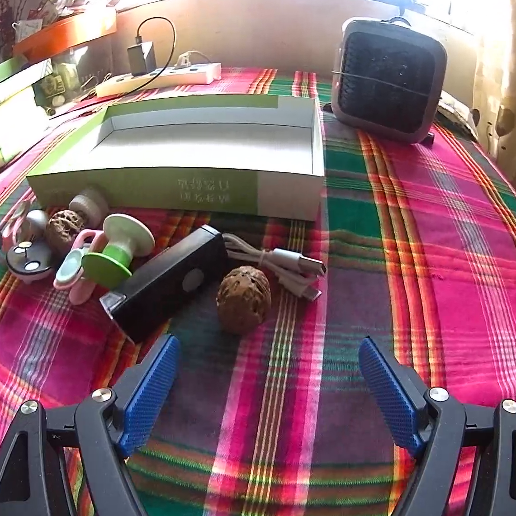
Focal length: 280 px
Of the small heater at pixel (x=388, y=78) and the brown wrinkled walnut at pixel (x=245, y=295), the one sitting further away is the small heater.
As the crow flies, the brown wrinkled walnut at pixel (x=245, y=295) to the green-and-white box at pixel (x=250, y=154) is 16 centimeters.
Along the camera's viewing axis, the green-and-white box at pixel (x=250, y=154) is 22 centimeters out.
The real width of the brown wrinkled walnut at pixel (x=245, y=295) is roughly 2 centimeters.
